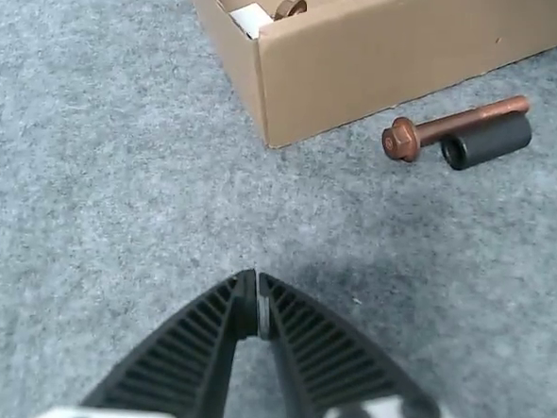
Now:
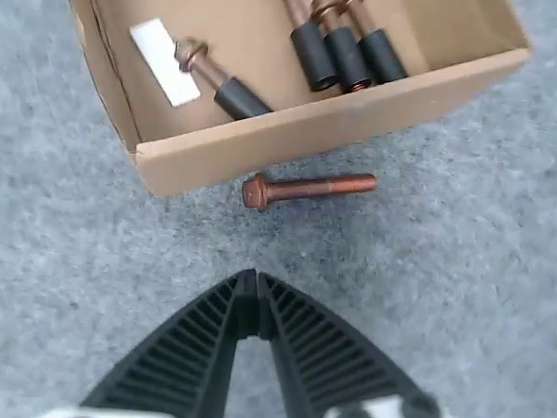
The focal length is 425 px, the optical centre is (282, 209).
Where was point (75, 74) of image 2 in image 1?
[184, 57]
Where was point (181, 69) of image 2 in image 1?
hidden
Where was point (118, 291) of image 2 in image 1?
[241, 243]
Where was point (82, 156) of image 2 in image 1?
[194, 121]
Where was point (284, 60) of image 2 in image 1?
hidden
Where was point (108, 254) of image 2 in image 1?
[227, 206]
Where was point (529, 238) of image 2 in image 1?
out of view
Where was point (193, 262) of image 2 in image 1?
[320, 208]
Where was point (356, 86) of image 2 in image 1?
hidden
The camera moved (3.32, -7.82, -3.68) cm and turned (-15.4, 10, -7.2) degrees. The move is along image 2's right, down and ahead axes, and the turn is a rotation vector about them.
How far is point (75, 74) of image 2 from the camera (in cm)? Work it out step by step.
In image 1: (184, 57)
Lens distortion: small
Corrected for the turn = (184, 57) rotated by (15.4, -10, 7.2) degrees = (111, -124)
Parallax in y = -124 − 74 = -198 px
Pixels from centre = -124 − 209 = -333 px
Depth = (focal length × move down − pixels from centre × move ahead) ÷ parallax = (425 × (-7.82) − (-333) × (-3.68)) ÷ (-198) = (-3323.5 − 1225.44) ÷ (-198) = -4548.94 ÷ (-198) = 23.0 cm
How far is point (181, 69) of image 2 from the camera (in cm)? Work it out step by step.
In image 1: hidden, so can't triangulate
Estimated depth ≈ 23.2 cm
